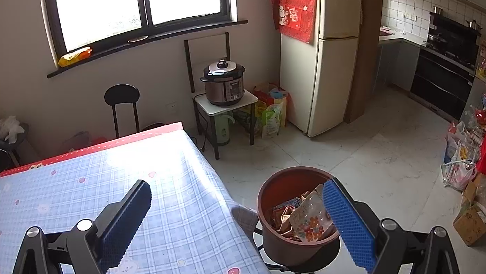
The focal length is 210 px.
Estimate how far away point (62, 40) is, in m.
1.054
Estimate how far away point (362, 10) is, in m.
1.355
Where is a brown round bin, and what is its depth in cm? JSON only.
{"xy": [285, 185], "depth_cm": 60.7}
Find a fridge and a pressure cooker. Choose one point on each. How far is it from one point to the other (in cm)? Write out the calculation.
Fridge: pixel (318, 69), depth ≈ 142.8 cm
Pressure cooker: pixel (223, 76), depth ≈ 133.2 cm
Offset in the image plane ≈ 67.7 cm
Depth offset = 142.8 - 133.2 = 9.6 cm
Total distance = sqrt(offset in the image plane^2 + depth offset^2) = sqrt(67.7^2 + 9.6^2) = 68.4 cm
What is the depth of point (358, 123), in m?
1.917
